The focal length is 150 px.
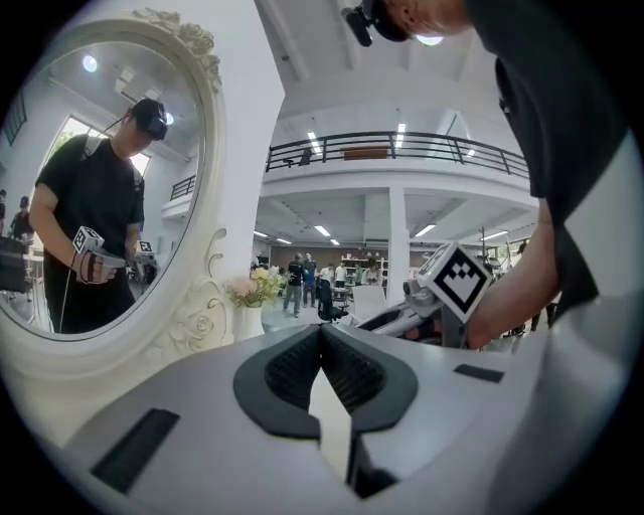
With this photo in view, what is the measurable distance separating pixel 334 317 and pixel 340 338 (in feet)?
10.709

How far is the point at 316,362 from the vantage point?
0.316ft

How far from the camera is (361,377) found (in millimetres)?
66

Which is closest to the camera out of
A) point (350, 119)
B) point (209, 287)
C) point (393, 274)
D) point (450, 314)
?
point (450, 314)

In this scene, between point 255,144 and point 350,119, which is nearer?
point 255,144

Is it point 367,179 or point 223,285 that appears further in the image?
point 367,179

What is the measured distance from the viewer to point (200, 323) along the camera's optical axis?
260mm

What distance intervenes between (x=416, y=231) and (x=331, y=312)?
10.853ft

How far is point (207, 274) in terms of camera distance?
29.4 centimetres

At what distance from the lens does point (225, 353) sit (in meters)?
0.064

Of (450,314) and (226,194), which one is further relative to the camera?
(226,194)

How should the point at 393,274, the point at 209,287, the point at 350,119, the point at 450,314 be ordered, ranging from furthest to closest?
the point at 350,119 → the point at 393,274 → the point at 209,287 → the point at 450,314

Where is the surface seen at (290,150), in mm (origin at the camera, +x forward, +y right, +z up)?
(2971, -694, 2352)

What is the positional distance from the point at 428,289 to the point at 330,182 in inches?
101.01

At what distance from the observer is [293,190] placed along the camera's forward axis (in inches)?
101.59

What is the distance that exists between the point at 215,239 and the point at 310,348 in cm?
33.8

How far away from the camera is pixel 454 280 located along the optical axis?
12.9cm

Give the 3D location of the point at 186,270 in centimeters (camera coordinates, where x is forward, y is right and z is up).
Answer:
(23.7, -26.1, -2.9)

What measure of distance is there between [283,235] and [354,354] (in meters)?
4.801

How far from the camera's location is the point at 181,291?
225mm

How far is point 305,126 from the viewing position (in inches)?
117.20

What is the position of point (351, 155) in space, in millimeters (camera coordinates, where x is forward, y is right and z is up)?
(2575, 583, 1916)

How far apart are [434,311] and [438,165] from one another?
2.966 metres
